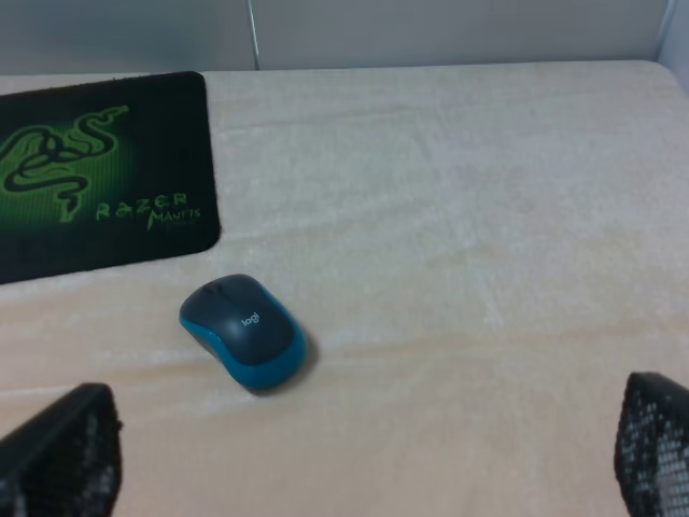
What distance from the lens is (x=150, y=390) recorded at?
41.1cm

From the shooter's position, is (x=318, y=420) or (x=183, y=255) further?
(x=183, y=255)

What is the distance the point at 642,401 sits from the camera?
4.35 inches

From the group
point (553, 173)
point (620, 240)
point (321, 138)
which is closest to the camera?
point (620, 240)

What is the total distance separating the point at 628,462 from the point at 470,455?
0.878 feet

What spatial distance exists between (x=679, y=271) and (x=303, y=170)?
0.297 m

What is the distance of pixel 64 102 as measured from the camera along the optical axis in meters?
0.627

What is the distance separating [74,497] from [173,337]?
1.128 feet

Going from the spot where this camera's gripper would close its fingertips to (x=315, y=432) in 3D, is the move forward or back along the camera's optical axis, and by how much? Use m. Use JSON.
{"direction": "forward", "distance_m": 0.266}

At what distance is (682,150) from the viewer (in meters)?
0.553

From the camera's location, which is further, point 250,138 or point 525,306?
point 250,138

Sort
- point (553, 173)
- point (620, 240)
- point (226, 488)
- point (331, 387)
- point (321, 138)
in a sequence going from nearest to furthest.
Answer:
point (226, 488)
point (331, 387)
point (620, 240)
point (553, 173)
point (321, 138)

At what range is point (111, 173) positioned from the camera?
552mm

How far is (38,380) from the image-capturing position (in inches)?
16.51

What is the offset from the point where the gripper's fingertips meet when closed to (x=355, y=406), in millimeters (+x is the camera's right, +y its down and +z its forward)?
(4, 57, 276)

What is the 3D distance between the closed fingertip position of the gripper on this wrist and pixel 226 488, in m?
0.274

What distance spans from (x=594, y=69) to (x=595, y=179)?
0.552 feet

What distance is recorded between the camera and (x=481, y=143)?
568mm

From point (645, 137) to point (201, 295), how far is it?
1.318 feet

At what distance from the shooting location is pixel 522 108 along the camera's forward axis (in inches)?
23.64

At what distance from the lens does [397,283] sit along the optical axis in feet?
1.509

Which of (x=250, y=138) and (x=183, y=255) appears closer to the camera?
(x=183, y=255)

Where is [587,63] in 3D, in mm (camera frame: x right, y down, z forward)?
(243, -197, 647)

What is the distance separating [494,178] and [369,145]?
112 millimetres

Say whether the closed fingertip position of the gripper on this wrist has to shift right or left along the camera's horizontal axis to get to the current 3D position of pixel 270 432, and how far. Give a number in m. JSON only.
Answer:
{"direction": "left", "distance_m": 0.047}

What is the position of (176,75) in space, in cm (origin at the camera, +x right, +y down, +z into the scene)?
(-16.5, -18.7, 65.4)

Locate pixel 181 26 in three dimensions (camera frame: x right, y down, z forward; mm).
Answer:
(-154, -227, 629)
